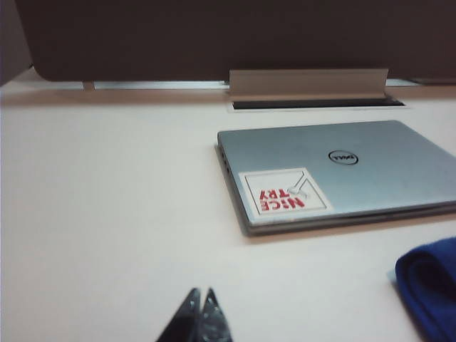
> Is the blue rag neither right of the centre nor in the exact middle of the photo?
no
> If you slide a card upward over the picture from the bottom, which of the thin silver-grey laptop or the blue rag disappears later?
the thin silver-grey laptop
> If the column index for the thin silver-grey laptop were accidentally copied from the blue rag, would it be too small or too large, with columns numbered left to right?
too large
